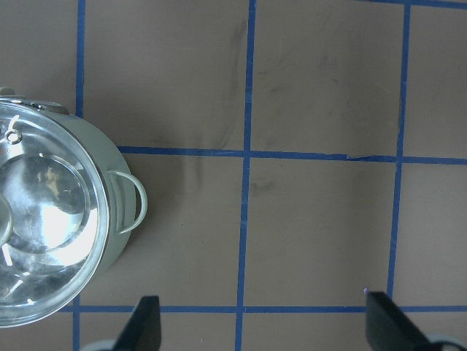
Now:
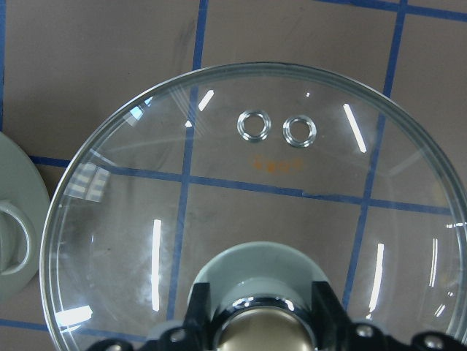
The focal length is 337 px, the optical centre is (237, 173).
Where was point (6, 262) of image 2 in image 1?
[120, 223]
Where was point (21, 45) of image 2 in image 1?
[99, 51]
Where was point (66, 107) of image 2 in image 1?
[140, 101]
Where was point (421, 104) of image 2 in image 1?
[432, 74]
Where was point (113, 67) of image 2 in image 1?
[180, 64]
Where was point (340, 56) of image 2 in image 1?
[364, 41]
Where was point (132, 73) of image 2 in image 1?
[196, 67]
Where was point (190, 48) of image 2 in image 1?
[244, 43]
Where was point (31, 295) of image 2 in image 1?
[111, 277]
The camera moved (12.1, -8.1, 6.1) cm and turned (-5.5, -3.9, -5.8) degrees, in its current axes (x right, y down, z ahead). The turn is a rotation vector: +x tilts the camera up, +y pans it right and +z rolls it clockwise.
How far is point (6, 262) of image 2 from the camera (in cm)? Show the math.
In image 1: (120, 223)
Lens distortion: small
Without the rotation = (120, 223) rotated by (5.5, 3.9, 5.8) degrees = (143, 179)
Shift in x = 143 − 6 = 137 px
Pixels from centre = 143 − 237 = -94 px
Depth = (focal length × move right − pixels from centre × move ahead) ÷ shift = (337 × 12.1 − (-94) × 6.1) ÷ 137 = (4077.7 − (-573.4)) ÷ 137 = 4651.1 ÷ 137 = 33.9 cm
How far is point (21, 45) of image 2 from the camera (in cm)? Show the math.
In image 1: (99, 51)
Lens distortion: small
Without the rotation = (99, 51) rotated by (5.5, 3.9, 5.8) degrees = (135, 4)
Shift in x = 135 − 21 = 114 px
Pixels from centre = 135 − 237 = -102 px
Depth = (focal length × move right − pixels from centre × move ahead) ÷ shift = (337 × 12.1 − (-102) × 6.1) ÷ 114 = (4077.7 − (-622.2)) ÷ 114 = 4699.9 ÷ 114 = 41.2 cm
